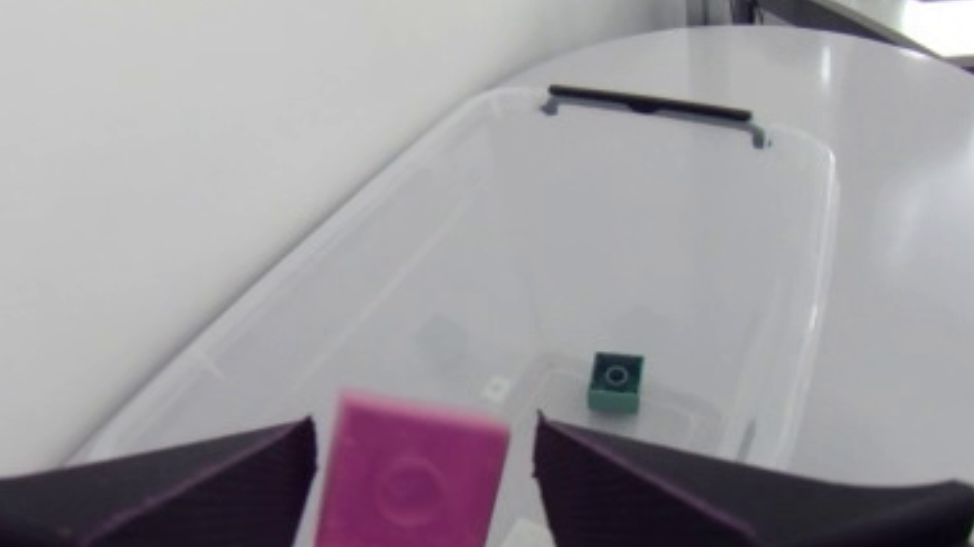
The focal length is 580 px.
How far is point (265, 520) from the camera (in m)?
0.078
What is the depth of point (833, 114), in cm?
53.3
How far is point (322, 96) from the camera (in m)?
0.553
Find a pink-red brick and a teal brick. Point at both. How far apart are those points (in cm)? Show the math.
Pink-red brick: pixel (404, 499), depth ≈ 9.8 cm
Teal brick: pixel (618, 383), depth ≈ 33.0 cm
Offset in the image plane ≈ 12.2 cm
Depth offset = 33.0 − 9.8 = 23.2 cm
Straight-line distance = √(offset in the image plane² + depth offset²) = √(12.2² + 23.2²) = 26.2 cm
